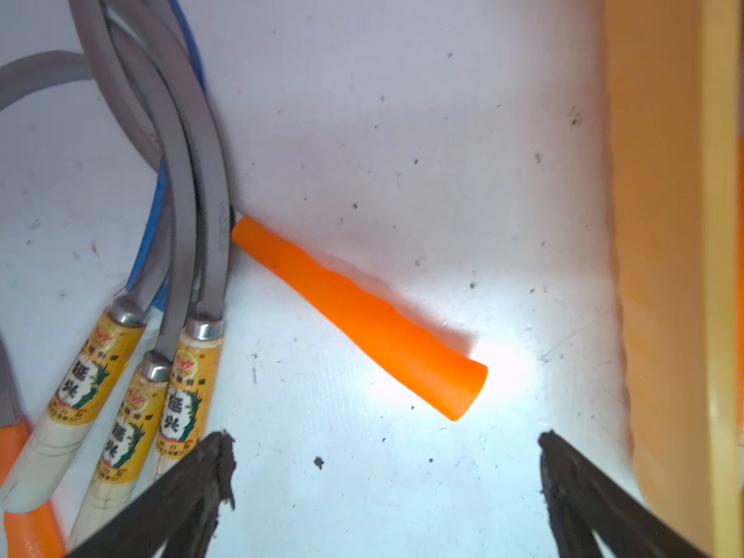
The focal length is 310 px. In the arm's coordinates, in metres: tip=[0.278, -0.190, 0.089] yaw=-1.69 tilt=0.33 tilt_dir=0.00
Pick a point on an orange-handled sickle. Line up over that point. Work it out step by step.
Orange-handled sickle: pixel (441, 375)
Going straight down, the gripper lands at: (382, 363)
Error right in the picture ≈ 0.029 m
Error up in the picture ≈ -0.003 m
Picture right, in the arm's axes = (cos(yaw), sin(yaw)) = (cos(-1.69), sin(-1.69)) = (-0.119, -0.993)
Picture up, in the arm's axes = (-sin(yaw), cos(yaw)) = (0.993, -0.119)
Move = error right × picture right + error up × picture up = 0.029 × (-0.119, -0.993) + (-0.003) × (0.993, -0.119) = (-0.006, -0.028) m
Goal = tip + move = (0.278, -0.190) + (-0.006, -0.028) = (0.272, -0.218) m
Length of the move = √((-0.006)² + (-0.028)²) = 0.029 m
Lined up already (within 0.02 m)? 0.029 ≥ 0.02, so no
